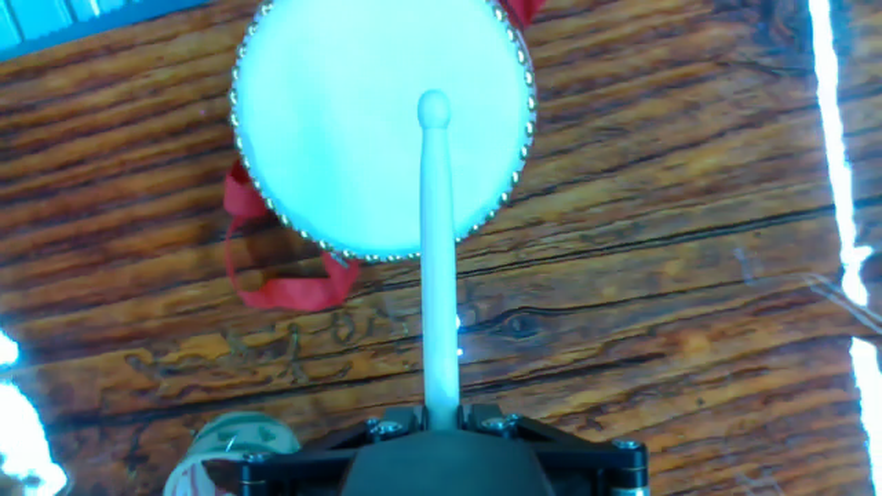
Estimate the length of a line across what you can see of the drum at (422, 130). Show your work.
Physical size ≈ 16.5 cm
Edge pixels: (234, 130), (534, 130)
Size in the image = 534 - 234 = 300 px
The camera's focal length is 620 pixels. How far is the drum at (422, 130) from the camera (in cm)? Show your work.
Depth = focal length * physical size / size in the image = 620 * 16.5 / 300 = 34.1 cm
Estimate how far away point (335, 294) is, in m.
0.471
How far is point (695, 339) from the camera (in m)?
0.496
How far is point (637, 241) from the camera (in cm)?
47.6
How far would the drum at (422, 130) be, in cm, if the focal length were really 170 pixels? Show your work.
Depth = focal length * physical size / size in the image = 170 * 16.5 / 300 = 9.3 cm
